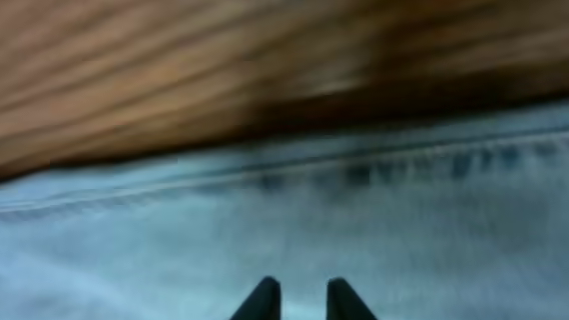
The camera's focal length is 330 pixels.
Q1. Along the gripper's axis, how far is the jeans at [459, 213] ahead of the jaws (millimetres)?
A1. 21 millimetres along the approach axis.

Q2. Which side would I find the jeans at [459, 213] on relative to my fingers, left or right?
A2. Right, that's it.

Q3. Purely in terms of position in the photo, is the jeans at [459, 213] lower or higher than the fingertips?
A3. In the photo, the jeans at [459, 213] appears higher than the fingertips.

